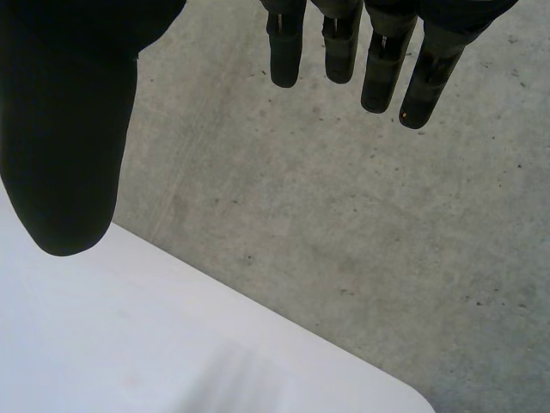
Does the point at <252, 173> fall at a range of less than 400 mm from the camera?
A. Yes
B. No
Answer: B.
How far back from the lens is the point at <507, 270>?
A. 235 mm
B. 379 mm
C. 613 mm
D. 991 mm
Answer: C.
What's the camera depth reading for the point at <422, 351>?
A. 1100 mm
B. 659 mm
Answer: B.
